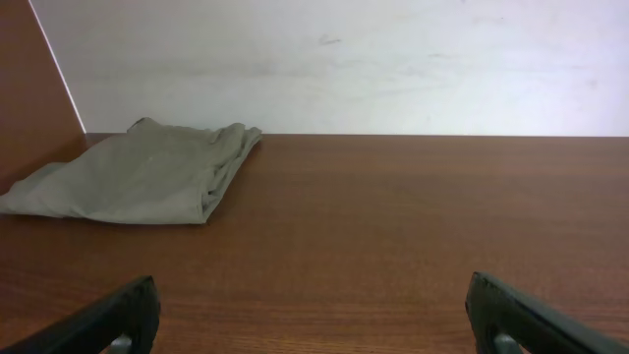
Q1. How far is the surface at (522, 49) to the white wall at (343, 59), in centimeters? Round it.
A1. 30 centimeters.

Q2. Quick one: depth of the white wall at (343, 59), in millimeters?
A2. 558 millimeters.

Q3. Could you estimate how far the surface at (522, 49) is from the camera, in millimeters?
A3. 526 millimeters.

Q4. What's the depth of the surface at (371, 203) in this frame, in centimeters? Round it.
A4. 42 centimeters.

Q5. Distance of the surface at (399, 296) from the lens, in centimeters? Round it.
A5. 30 centimeters.

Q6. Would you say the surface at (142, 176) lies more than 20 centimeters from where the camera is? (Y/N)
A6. Y.

